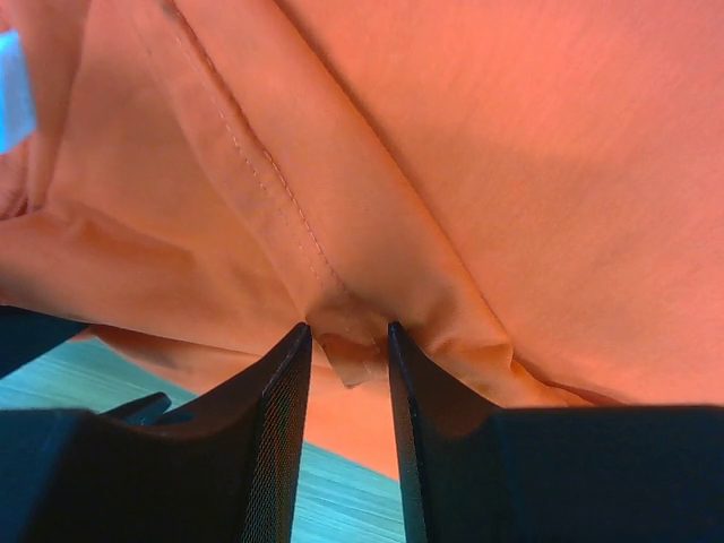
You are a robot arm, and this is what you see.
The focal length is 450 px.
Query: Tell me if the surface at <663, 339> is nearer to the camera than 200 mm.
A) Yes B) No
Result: A)
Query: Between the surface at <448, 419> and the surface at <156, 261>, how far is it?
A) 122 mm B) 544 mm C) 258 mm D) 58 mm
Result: A)
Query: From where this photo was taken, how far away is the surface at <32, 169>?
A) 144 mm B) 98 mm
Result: A)
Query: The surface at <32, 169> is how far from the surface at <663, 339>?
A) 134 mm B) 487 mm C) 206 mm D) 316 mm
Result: C)
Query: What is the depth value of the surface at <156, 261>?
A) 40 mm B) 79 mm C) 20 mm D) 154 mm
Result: D)
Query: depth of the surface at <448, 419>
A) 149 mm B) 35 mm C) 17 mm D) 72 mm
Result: D)
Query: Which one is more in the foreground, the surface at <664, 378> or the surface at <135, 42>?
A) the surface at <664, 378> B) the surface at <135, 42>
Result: B)
